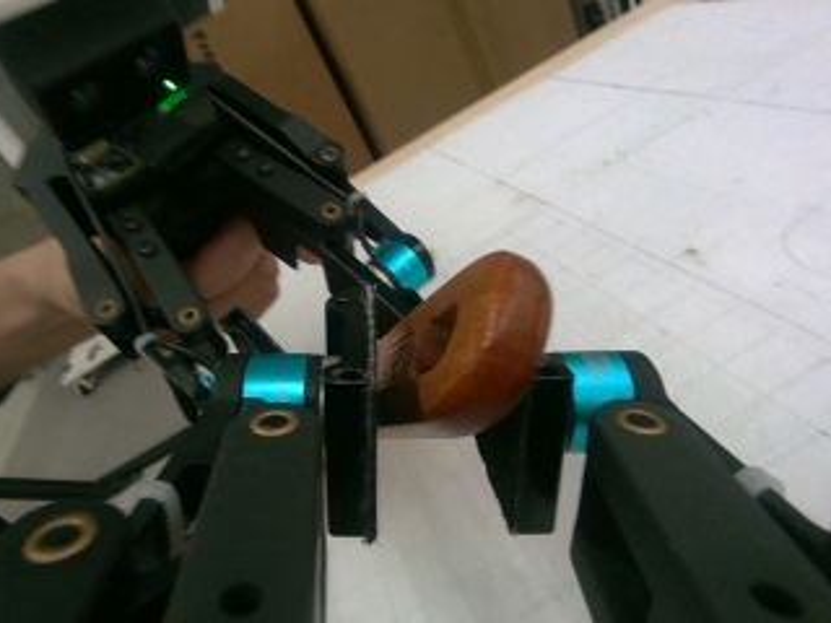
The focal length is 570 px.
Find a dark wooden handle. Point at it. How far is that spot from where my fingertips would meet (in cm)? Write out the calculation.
Where the fingertips would meet: pixel (409, 353), depth ≈ 11.2 cm
Dark wooden handle: pixel (460, 351), depth ≈ 7.6 cm
Ahead = object depth − fingertip depth = 7.6 − 11.2 = -3.6 cm
Right of the fingertips ≈ 0.4 cm
Down from the fingertips ≈ -0.3 cm
Total distance = √(ahead² + right² + down²) = √((-3.6)² + 0.4² + (-0.3)²) = 3.6 cm
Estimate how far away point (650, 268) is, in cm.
25.9
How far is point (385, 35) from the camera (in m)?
1.756
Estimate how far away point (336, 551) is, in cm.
22.0
